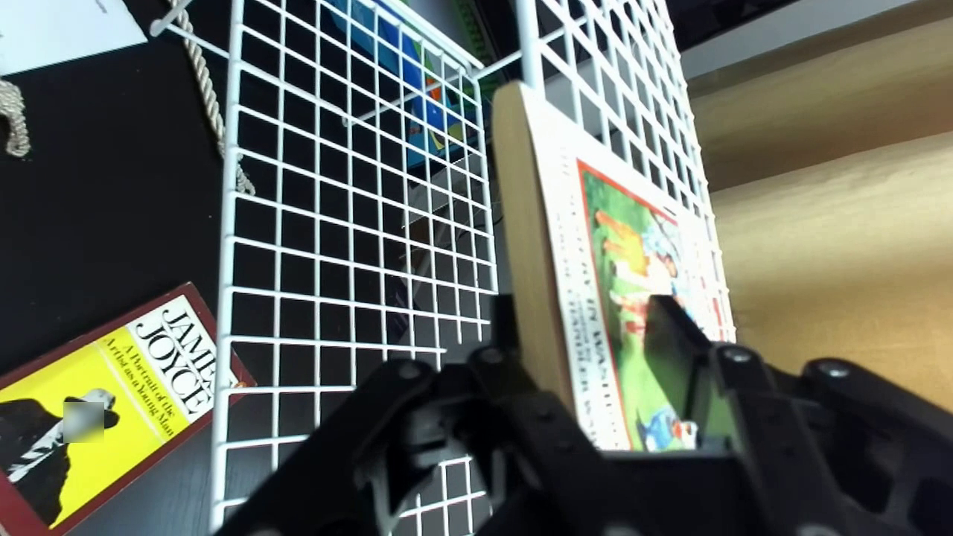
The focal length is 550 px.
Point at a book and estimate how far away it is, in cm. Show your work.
Position in the image: (130, 371)
Endpoints: (64, 344), (134, 479)
Apparent size = sqrt((134 - 64)^2 + (479 - 344)^2) = 152 px
Real size ≈ 10.5 cm
Depth = focal length * real size / apparent size = 550 * 10.5 / 152 = 38.0 cm
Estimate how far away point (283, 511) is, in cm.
8.1
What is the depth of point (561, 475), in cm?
8.0
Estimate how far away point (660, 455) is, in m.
0.096
